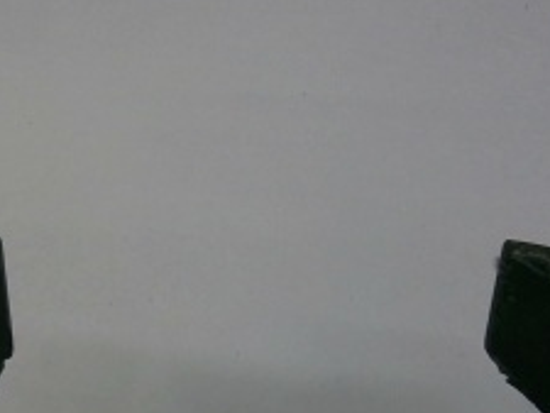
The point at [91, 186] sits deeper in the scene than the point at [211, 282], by 32 mm.
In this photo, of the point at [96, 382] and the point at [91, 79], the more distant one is the point at [91, 79].
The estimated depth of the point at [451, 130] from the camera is 230 mm.
